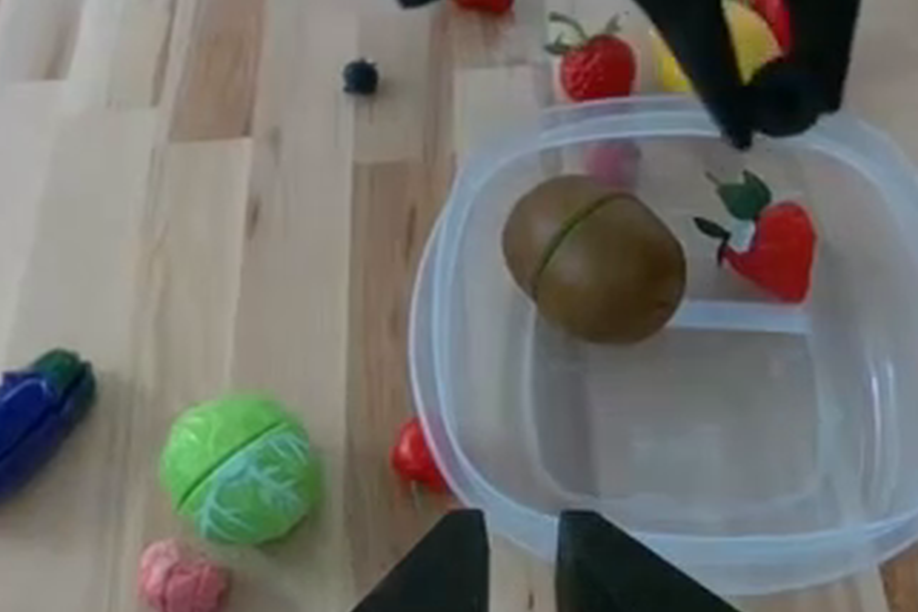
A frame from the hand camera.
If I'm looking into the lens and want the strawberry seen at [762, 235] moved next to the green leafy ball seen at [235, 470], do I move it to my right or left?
Right.
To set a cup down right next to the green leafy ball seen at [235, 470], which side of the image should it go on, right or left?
Left.
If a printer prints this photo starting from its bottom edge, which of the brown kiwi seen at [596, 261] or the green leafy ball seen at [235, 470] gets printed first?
The green leafy ball.
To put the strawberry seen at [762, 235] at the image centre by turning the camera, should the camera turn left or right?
Right.
